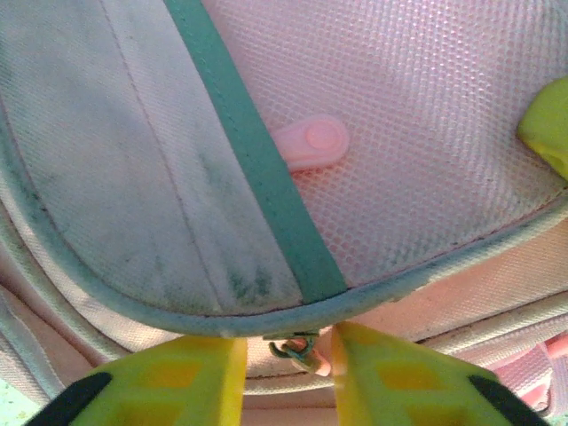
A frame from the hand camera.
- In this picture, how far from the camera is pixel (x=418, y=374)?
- 3 inches
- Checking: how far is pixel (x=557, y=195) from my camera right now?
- 3 inches
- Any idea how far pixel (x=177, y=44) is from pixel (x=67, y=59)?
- 1 inch
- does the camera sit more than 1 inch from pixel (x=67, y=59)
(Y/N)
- Y
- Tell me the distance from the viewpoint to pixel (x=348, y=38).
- 3 inches
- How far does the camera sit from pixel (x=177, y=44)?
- 3 inches
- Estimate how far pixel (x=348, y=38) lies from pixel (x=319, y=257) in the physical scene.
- 2 inches
